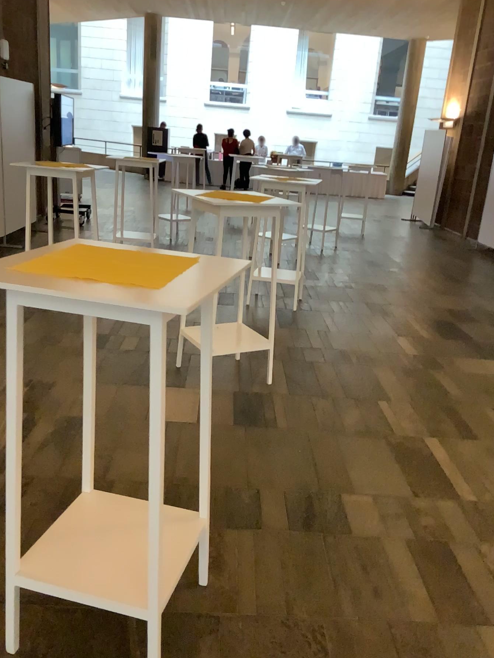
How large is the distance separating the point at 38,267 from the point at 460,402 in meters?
3.07

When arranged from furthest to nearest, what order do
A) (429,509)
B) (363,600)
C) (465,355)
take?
(465,355) > (429,509) > (363,600)

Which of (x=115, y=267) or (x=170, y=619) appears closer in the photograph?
(x=115, y=267)

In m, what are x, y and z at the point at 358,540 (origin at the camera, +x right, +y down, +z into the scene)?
(0.46, 0.87, 2.41)

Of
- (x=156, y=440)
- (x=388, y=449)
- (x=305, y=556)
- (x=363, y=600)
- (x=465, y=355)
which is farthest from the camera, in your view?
(x=465, y=355)

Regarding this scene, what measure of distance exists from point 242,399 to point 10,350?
2128 mm

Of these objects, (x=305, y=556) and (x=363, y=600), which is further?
(x=305, y=556)

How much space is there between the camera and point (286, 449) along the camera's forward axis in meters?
3.06

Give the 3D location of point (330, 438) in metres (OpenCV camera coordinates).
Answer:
(0.46, 0.60, 3.22)

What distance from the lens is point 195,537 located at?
1.92 m

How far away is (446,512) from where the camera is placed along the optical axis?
263 cm

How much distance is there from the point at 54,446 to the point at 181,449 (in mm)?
626

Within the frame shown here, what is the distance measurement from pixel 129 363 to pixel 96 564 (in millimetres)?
2399

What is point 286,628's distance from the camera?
194cm

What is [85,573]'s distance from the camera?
5.62ft

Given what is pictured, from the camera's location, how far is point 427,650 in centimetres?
190

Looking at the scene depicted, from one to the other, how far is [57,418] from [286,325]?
2.30m

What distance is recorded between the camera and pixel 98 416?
3116 millimetres

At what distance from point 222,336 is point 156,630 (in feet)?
7.87

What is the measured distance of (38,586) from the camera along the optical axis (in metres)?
1.68

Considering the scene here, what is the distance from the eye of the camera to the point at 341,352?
4.49 m

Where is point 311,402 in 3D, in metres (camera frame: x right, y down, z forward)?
(0.40, 0.46, 3.64)
